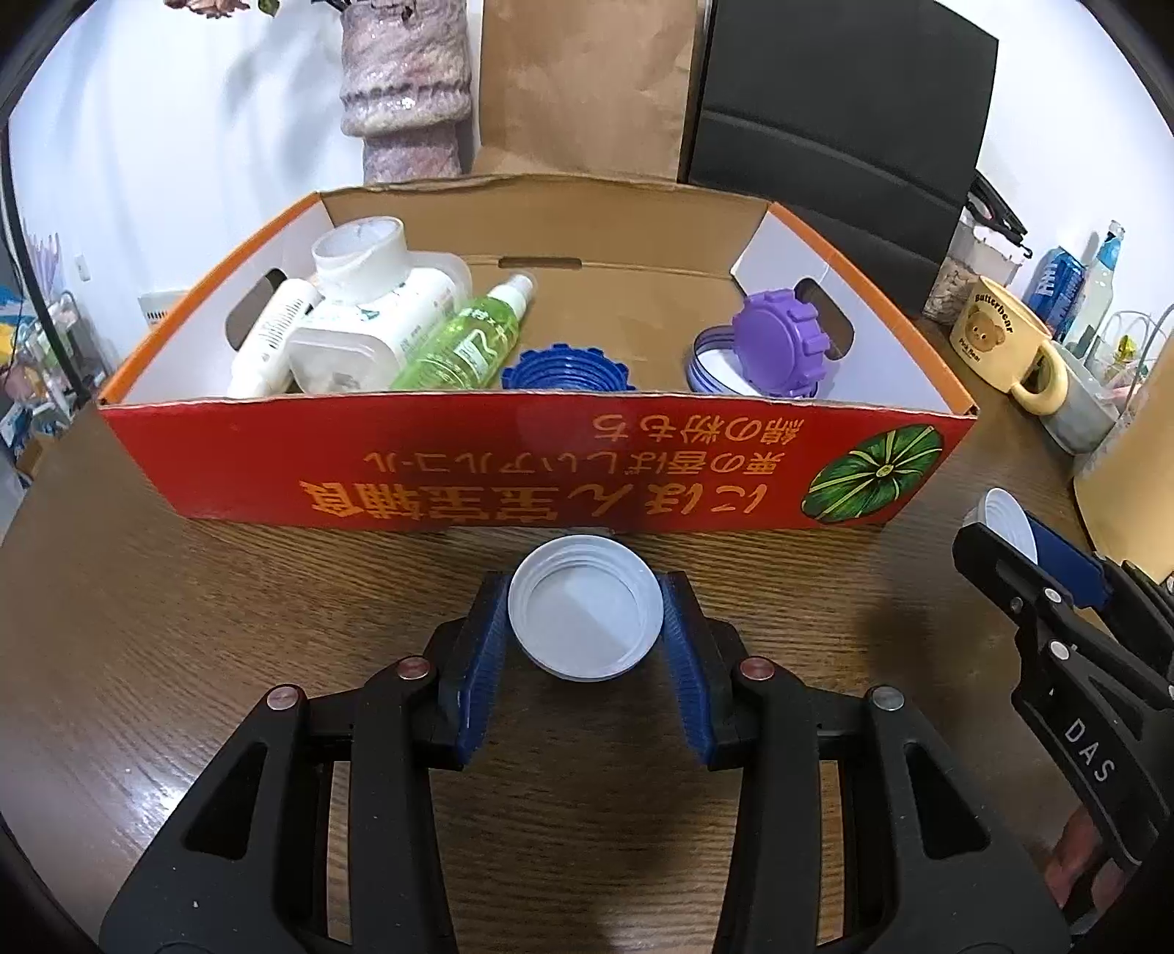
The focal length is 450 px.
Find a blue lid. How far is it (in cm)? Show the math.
Position in the image: (566, 371)
Edge pixels: (512, 366), (628, 368)
Apparent size = sqrt((628 - 512)^2 + (368 - 366)^2) = 116 px
Actual size: about 4.8 cm
Distance from the camera = focal length * actual size / apparent size = 450 * 4.8 / 116 = 18.6 cm
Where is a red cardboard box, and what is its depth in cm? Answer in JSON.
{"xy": [514, 470], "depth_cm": 12.4}
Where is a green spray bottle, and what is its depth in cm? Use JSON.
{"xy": [470, 338], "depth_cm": 17.9}
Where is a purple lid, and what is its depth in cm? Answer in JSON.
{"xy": [778, 346], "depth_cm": 18.7}
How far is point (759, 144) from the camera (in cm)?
27.3
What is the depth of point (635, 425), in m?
0.112
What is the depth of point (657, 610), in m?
0.110
